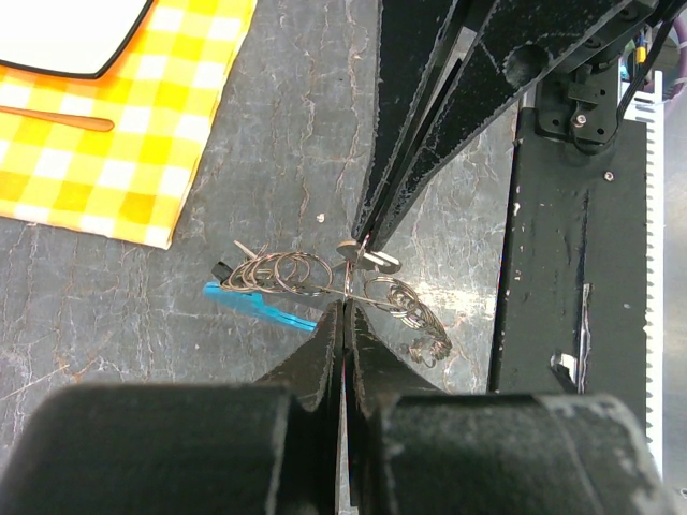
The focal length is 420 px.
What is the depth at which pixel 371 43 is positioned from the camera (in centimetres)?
38.2

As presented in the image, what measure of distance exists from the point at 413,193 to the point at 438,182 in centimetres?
23.9

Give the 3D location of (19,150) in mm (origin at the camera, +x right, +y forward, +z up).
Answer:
(-265, 334, 87)

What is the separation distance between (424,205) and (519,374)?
0.15m

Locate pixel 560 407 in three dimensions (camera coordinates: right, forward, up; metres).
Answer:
(0.017, 0.033, -0.012)

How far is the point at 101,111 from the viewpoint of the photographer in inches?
13.67

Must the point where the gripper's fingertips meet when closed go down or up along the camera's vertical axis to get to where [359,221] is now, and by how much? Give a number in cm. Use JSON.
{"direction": "up", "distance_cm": 3.1}

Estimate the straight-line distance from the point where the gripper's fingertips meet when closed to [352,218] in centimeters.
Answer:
19.8

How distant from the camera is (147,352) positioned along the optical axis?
0.31 metres

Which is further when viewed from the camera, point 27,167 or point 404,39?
point 27,167

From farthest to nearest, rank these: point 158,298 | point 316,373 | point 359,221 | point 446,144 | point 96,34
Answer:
point 96,34
point 158,298
point 359,221
point 446,144
point 316,373

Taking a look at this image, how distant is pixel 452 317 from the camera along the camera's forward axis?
325 mm

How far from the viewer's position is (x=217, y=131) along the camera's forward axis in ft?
1.16

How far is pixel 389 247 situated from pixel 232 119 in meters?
0.17

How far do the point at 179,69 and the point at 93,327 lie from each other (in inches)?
8.80

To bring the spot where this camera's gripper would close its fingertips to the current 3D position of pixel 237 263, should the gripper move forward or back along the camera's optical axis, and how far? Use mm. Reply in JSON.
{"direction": "forward", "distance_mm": 177}

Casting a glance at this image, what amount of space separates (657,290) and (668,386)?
75 millimetres

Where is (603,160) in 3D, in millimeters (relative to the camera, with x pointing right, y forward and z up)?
(220, 361, 85)

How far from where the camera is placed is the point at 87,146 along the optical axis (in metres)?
0.34

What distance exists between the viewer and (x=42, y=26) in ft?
1.15

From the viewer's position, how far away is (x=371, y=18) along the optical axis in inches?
15.28

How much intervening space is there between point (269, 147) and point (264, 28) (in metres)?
0.12

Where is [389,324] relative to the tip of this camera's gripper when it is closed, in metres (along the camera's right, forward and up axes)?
(0.032, 0.172, -0.031)

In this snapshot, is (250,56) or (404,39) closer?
(404,39)

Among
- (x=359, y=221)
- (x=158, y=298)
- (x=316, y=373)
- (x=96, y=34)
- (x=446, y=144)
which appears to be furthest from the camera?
(x=96, y=34)

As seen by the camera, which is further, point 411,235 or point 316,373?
point 411,235

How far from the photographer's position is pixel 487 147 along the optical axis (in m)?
0.36
